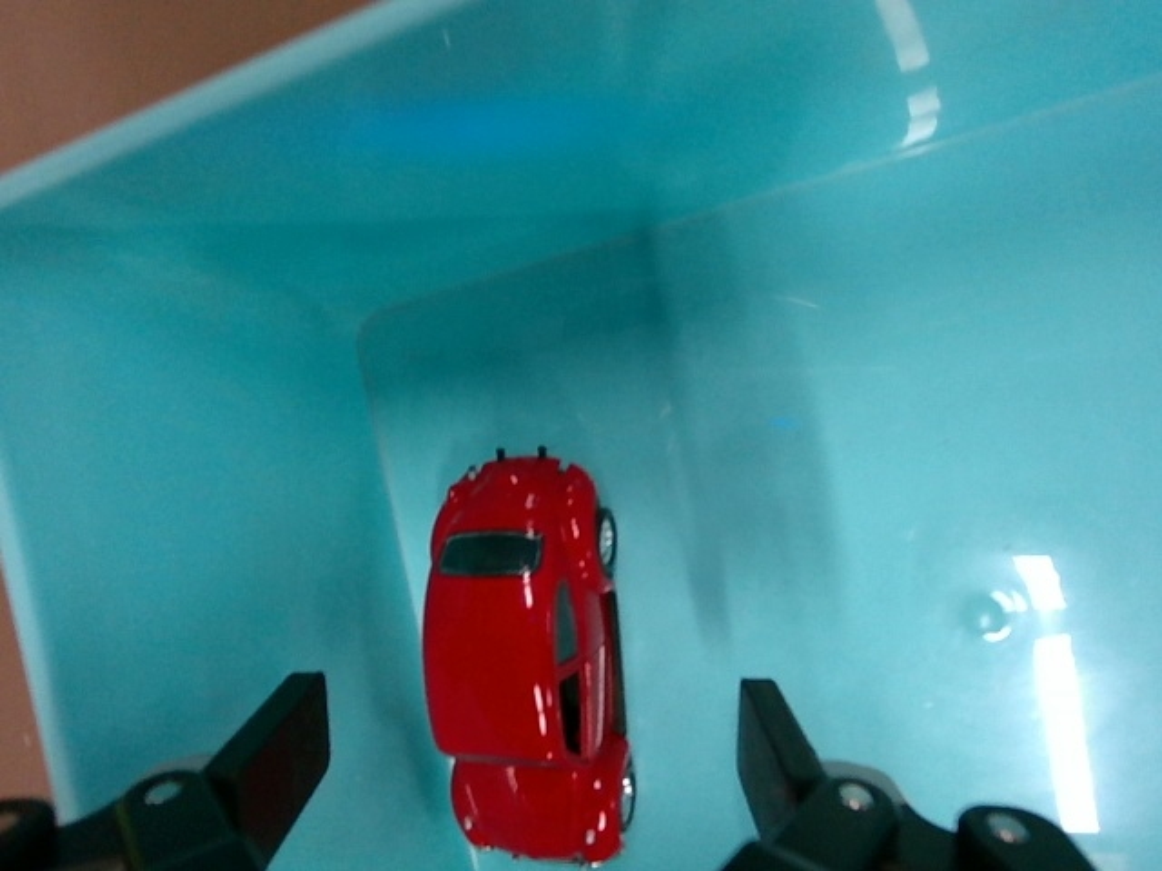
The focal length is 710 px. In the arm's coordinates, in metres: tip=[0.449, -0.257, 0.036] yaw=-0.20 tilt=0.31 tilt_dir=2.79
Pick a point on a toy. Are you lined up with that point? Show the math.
Toy: pixel (521, 648)
Spot straight below the gripper: (539, 693)
Gap right in the picture: about -0.003 m
Gap up in the picture: about 0.013 m
Picture right, in the arm's axes = (cos(yaw), sin(yaw)) = (cos(-0.20), sin(-0.20)) = (0.980, -0.199)
Picture up, in the arm's axes = (-sin(yaw), cos(yaw)) = (0.199, 0.980)
Move = gap right * picture right + gap up * picture up = -0.003 * (0.980, -0.199) + 0.013 * (0.199, 0.980) = (0.000, 0.013) m
Target = tip + move = (0.449, -0.257) + (0.000, 0.013) = (0.449, -0.244) m
Length of the move = sqrt(0.000^2 + 0.013^2) = 0.013 m
Lined up (within 0.02 m)? 0.013 < 0.02, so yes
